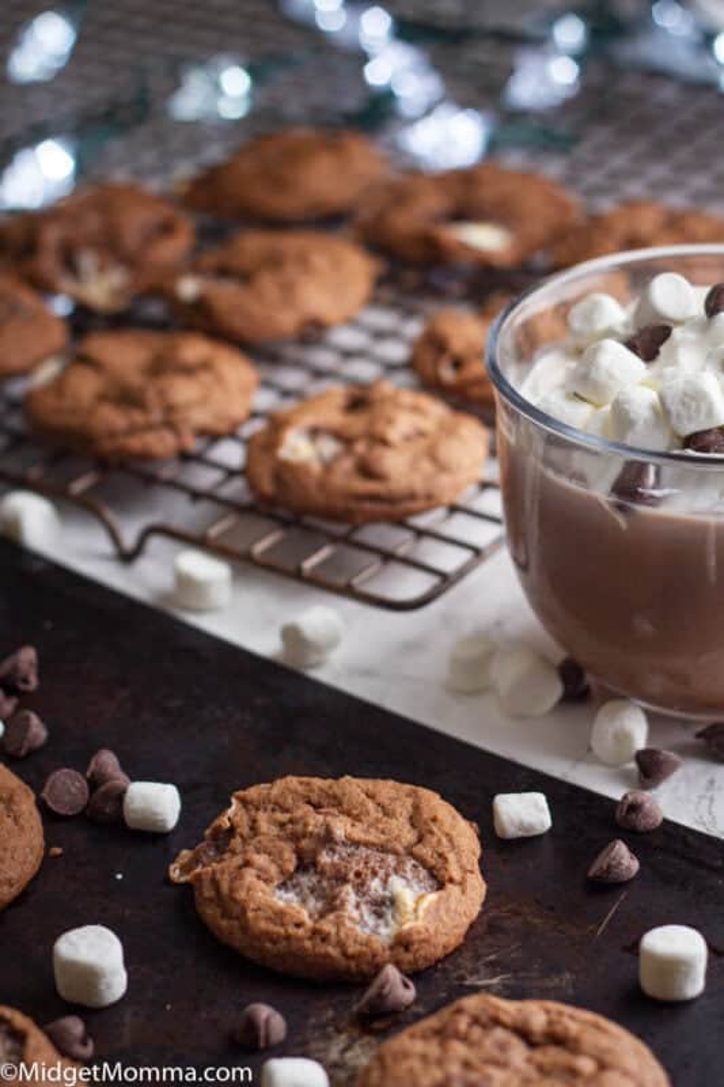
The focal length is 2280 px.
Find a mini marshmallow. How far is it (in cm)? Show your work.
Pixel: (90, 966)
Edge pixels: (78, 928), (102, 1007)
Size in the image = sqrt((102 - 78)**2 + (1007 - 928)**2) = 83 px
Real size ~ 1.5 cm
Distance from the camera = focal length * real size / size in the image = 2280 * 1.5 / 83 = 41.2 cm
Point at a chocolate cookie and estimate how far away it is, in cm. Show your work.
Pixel: (336, 875)
Edge pixels: (170, 872), (482, 883)
Size in the image = sqrt((482 - 170)**2 + (883 - 872)**2) = 312 px
Real size ~ 6.0 cm
Distance from the camera = focal length * real size / size in the image = 2280 * 6.0 / 312 = 43.8 cm
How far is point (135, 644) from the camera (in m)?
0.524
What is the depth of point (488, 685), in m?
0.507
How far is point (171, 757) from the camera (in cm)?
48.5
